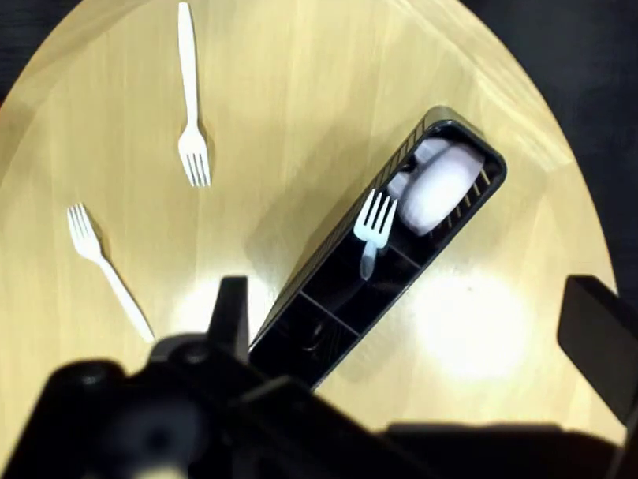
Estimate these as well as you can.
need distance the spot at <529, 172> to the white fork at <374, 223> Around 166 mm.
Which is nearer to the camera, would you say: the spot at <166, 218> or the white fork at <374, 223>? That would be the white fork at <374, 223>.
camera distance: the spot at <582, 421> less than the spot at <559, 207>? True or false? false
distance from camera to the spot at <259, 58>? Somewhere near 484 mm.
